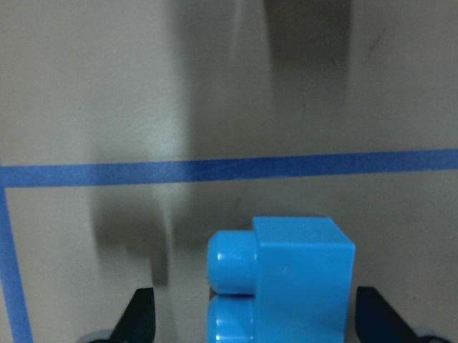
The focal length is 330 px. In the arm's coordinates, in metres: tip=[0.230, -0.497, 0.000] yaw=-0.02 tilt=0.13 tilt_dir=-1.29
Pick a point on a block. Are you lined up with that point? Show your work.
Block: at (286, 286)
Spot straight below the gripper: (256, 291)
Error right in the picture ≈ 0.008 m
Error up in the picture ≈ 0.022 m
Picture right, in the arm's axes = (cos(yaw), sin(yaw)) = (cos(-0.02), sin(-0.02)) = (1.000, -0.020)
Picture up, in the arm's axes = (-sin(yaw), cos(yaw)) = (0.020, 1.000)
Move = error right × picture right + error up × picture up = 0.008 × (1.000, -0.020) + 0.022 × (0.020, 1.000) = (0.008, 0.022) m
New position = tip + move = (0.230, -0.497) + (0.008, 0.022) = (0.238, -0.475) m
Distance to move = √(0.008² + 0.022²) = 0.023 m
Lined up (within 0.02 m)? 0.023 ≥ 0.02, so no
